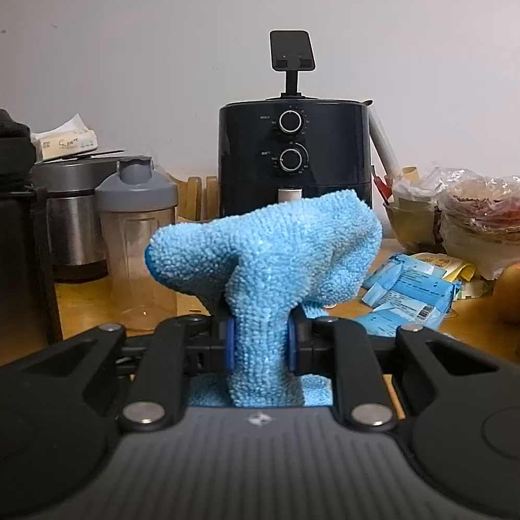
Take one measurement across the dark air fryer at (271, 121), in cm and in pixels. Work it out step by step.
Physical size: about 23.7 cm
Opposite edges: (219, 124), (367, 118)
Size in the image = sqrt((367 - 219)^2 + (124 - 118)^2) = 148 px
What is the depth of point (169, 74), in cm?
101.6
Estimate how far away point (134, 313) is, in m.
0.406
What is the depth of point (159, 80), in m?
1.022
